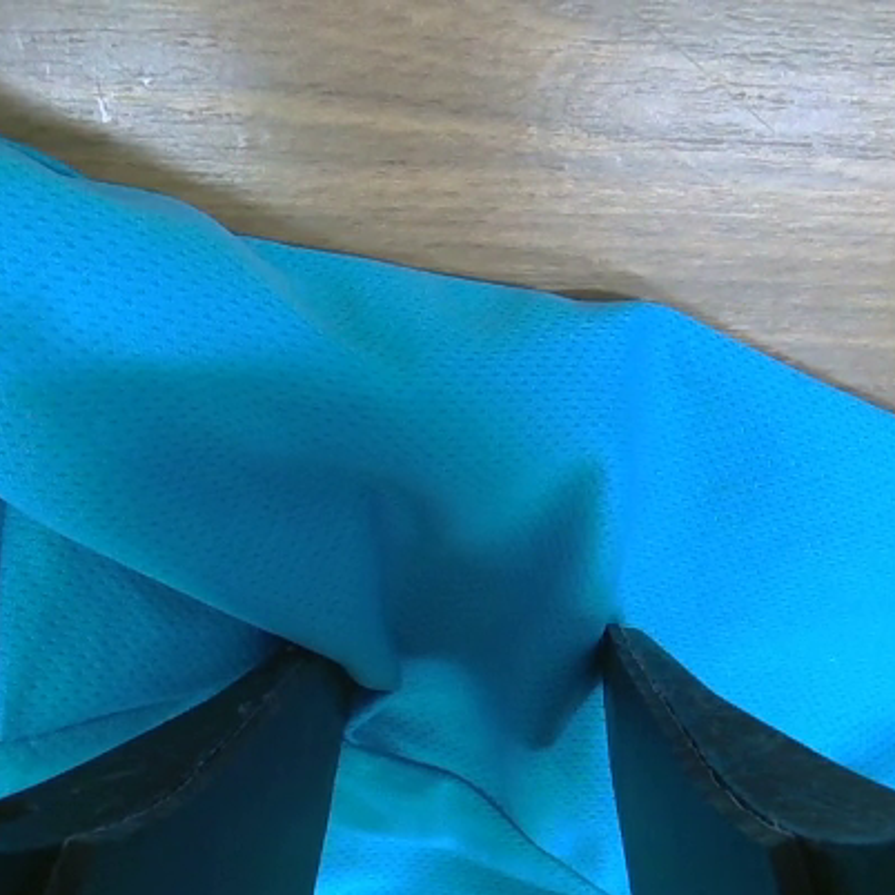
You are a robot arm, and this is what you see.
### Is the cloth near column 116, row 444 found on the right side of the jaws from the camera's view?
no

### depth from camera for the cloth near column 116, row 444
11.2 centimeters

